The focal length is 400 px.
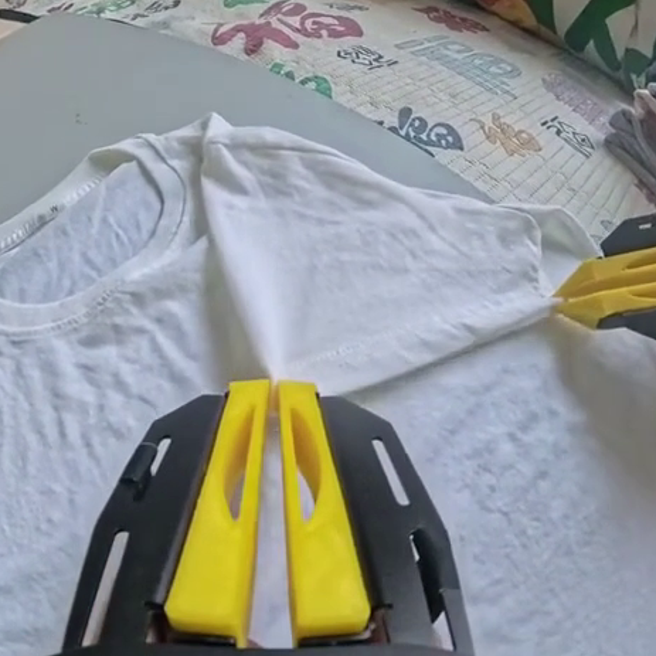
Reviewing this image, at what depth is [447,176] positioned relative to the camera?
0.984 ft

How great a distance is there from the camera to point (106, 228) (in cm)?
25.2

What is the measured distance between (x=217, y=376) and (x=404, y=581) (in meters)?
0.160

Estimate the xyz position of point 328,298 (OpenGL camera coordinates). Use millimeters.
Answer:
(0, 17, -226)

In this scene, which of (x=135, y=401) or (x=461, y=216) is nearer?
(x=135, y=401)

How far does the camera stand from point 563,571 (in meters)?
0.168

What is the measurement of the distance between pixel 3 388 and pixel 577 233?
413mm

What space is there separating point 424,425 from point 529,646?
0.133m

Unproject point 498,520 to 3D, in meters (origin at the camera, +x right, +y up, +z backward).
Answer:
(0.090, -0.095, -0.179)

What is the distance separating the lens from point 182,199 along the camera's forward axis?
0.864ft

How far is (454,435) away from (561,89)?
0.536 meters

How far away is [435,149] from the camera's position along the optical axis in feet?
1.098

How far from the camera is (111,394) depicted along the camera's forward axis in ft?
0.635

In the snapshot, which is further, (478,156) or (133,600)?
(478,156)

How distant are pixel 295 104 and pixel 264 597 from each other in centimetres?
37.8

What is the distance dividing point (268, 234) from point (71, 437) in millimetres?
167

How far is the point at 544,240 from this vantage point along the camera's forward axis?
10.80 inches

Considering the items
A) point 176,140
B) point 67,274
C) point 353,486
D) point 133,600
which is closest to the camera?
point 133,600

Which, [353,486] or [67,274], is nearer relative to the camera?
[353,486]

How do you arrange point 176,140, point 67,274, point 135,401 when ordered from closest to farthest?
point 135,401 → point 67,274 → point 176,140

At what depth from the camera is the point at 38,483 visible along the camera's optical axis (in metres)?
0.166

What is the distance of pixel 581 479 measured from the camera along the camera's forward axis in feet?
0.637

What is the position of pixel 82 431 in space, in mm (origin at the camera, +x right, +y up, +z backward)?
(-132, -54, -182)
